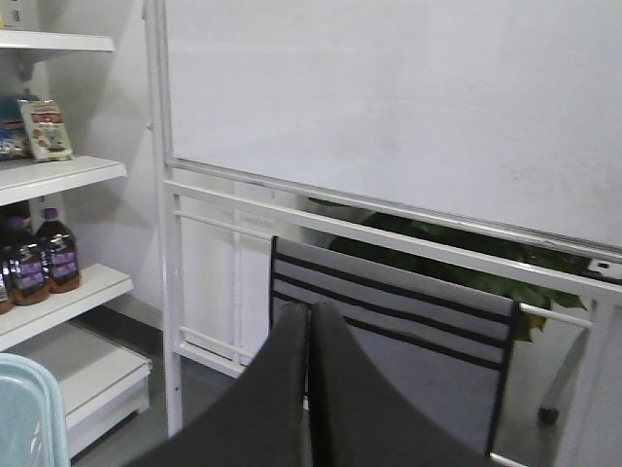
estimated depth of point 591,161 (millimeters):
629
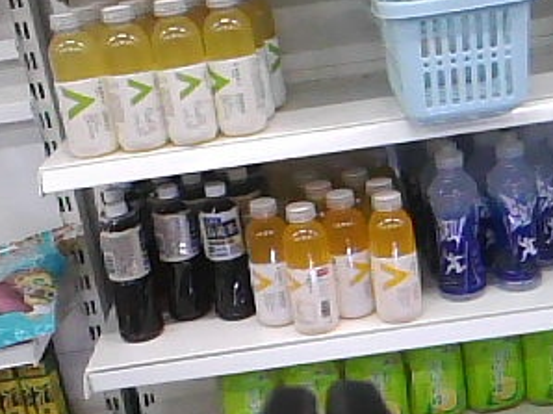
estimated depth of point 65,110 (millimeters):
1188
